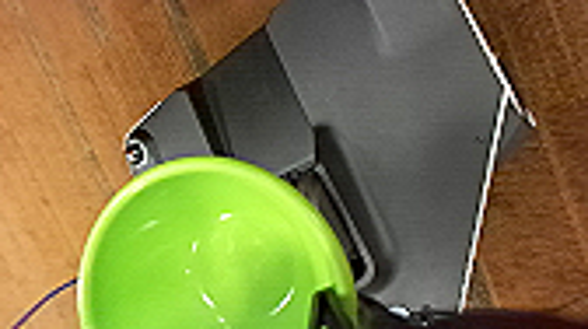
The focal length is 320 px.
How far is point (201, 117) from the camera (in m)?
0.561
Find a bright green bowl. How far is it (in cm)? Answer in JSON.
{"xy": [211, 253], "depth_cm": 16.0}
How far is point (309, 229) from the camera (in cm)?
13.9
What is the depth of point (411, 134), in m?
0.389
